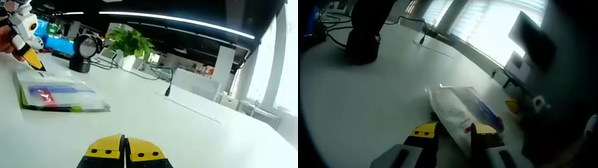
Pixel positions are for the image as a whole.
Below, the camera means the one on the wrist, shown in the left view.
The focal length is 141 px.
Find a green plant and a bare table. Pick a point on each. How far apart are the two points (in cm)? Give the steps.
Green plant: pixel (129, 44), depth ≈ 98.2 cm
Bare table: pixel (208, 157), depth ≈ 17.0 cm
Gap in the image plane ≈ 34.4 cm
Depth gap = 98.2 - 17.0 = 81.2 cm
Distance = √(gap in the image plane² + depth gap²) = √(34.4² + 81.2²) = 88.2 cm
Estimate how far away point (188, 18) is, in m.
3.812
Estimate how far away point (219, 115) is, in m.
0.496
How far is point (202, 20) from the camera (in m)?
3.461
